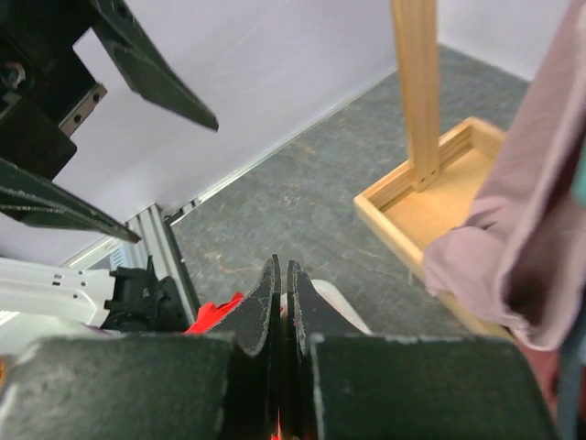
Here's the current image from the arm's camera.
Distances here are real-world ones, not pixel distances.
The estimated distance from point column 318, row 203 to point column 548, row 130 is 37.3 cm.
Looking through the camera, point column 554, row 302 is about 18.6 cm away.
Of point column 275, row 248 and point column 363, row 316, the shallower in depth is point column 363, row 316.
